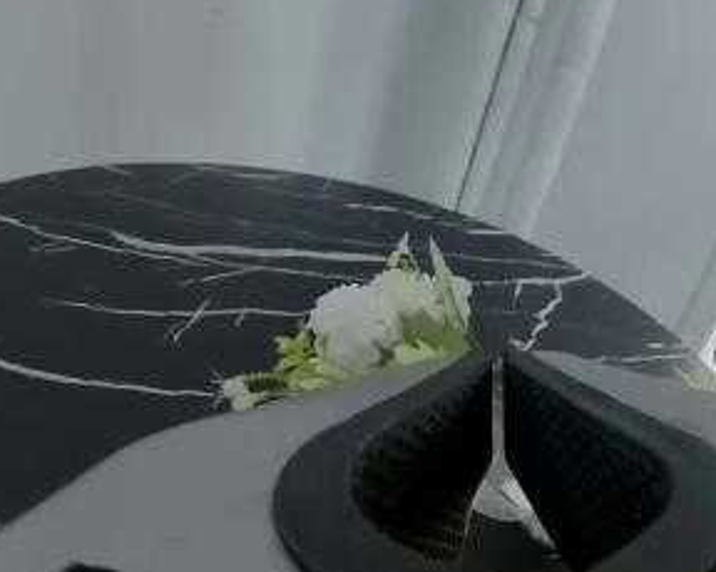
Input: Say the depth of the flowers at pixel (371, 319). Give it in centimetres. Format: JSON
Output: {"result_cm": 20.2}
Input: Tell me how far into the scene pixel (670, 197) sits, measured from the camera. Give it in centimetres. Format: JSON
Output: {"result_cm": 70.4}
Input: Depth check: which is nearer the camera, pixel (540, 259) or pixel (222, 354)? Format: JSON
Output: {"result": "pixel (222, 354)"}
Input: Estimate how far from the lens pixel (237, 63) is. Give it in centimetres. Format: JSON
Output: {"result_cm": 53.4}
Input: Checking: how far is pixel (587, 160) from my camera right now? Give it in centimetres. Format: JSON
Output: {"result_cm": 76.3}
